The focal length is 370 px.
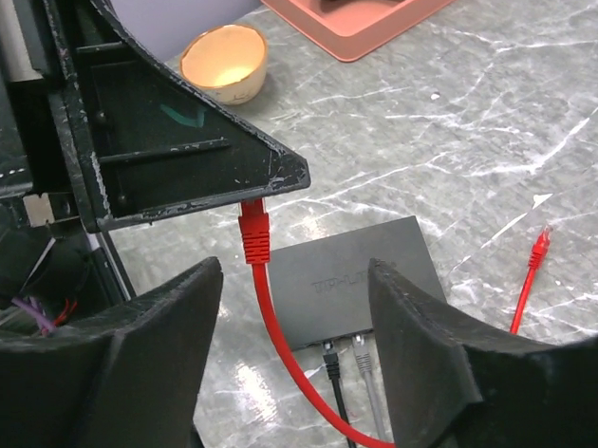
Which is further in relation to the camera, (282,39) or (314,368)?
(282,39)

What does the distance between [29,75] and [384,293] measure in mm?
130

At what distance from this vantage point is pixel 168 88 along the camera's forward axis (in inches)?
5.70

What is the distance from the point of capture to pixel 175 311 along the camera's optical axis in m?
0.10

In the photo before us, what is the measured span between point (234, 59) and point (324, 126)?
145 mm

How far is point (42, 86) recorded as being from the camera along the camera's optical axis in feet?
0.40

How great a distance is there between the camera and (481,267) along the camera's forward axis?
369mm

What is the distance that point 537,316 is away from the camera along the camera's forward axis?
34.1 cm

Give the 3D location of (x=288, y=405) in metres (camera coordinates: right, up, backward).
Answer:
(-0.010, -0.169, -0.348)

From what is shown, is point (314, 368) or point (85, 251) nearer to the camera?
point (314, 368)

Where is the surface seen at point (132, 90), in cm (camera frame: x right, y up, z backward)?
(-6.3, 5.1, -14.2)

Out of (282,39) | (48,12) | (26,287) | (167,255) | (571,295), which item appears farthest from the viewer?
(282,39)

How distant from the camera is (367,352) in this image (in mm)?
351

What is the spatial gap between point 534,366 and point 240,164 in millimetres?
129

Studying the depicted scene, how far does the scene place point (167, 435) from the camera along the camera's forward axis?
9.7 centimetres

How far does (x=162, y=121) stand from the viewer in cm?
14.5

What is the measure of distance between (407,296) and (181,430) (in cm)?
7.5

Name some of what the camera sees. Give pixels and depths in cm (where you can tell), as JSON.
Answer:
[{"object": "black switch", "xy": [362, 276]}, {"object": "black lead", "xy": [330, 361], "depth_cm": 34.4}, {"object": "grey lead", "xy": [365, 356], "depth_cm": 35.0}]
